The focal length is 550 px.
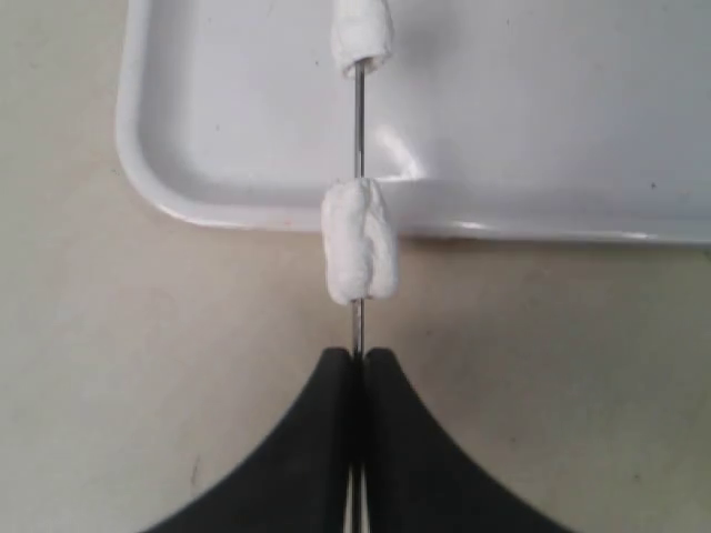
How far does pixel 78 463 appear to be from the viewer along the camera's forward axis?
5.84 inches

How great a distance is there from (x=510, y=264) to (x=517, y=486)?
0.065 meters

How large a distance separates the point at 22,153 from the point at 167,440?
0.096 m

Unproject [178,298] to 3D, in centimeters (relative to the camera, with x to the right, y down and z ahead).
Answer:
(-5.2, 1.7, 16.1)

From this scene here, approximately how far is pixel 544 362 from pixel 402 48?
0.112 metres

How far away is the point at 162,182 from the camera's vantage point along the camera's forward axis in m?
0.159

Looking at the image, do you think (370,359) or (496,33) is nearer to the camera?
(370,359)

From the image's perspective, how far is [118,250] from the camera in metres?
0.163

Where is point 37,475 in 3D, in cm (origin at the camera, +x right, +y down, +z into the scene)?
(-8.4, 6.2, 14.7)

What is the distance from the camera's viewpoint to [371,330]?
6.50 inches

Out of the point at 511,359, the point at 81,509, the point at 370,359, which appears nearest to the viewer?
the point at 370,359

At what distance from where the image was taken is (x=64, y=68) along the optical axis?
0.574 ft

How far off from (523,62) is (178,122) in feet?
0.385

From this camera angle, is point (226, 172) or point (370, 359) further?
point (226, 172)

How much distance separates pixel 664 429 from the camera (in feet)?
0.549

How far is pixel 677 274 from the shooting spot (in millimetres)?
180

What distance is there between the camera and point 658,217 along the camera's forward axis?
17.9 centimetres

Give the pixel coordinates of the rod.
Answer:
(359,134)
